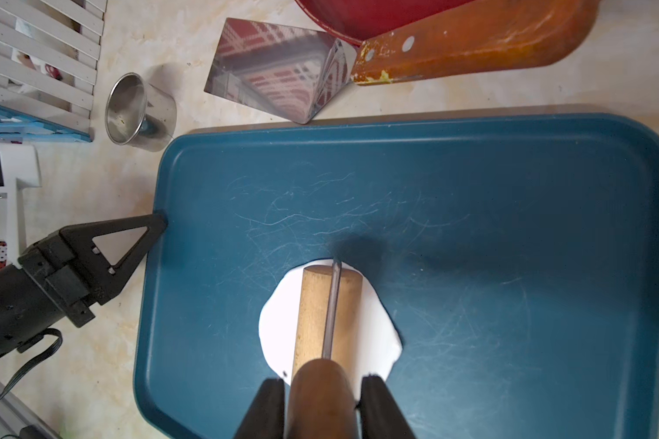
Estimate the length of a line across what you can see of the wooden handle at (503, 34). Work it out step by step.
Real size ≈ 10.1 cm
Opposite edges: (367, 84), (597, 1)
Size in pixels = √((597 − 367)² + (84 − 1)²) = 245 px
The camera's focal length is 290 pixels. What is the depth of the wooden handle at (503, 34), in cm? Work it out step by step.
Distance = focal length × real size / size in pixels = 290 × 10.1 / 245 = 12.0 cm
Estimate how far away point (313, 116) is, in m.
0.240
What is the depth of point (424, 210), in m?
0.193
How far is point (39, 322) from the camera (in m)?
0.240
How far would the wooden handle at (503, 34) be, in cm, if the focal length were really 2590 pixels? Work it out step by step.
Distance = focal length × real size / size in pixels = 2590 × 10.1 / 245 = 106.8 cm
